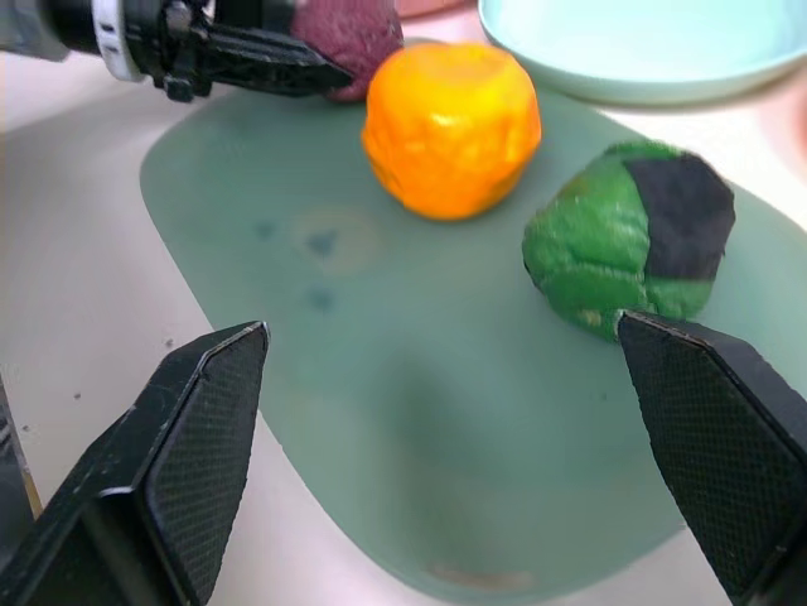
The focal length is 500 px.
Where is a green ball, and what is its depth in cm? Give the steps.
Location: (631, 239)
Endpoints: (574, 177), (701, 310)
Size in the image = sqrt((701 - 574)^2 + (310 - 177)^2) = 184 px
Real size ≈ 5.7 cm
Distance from the camera = focal length * real size / size in the image = 500 * 5.7 / 184 = 15.5 cm
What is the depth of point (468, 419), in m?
0.16
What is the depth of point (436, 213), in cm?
20.7
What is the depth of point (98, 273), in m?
0.23
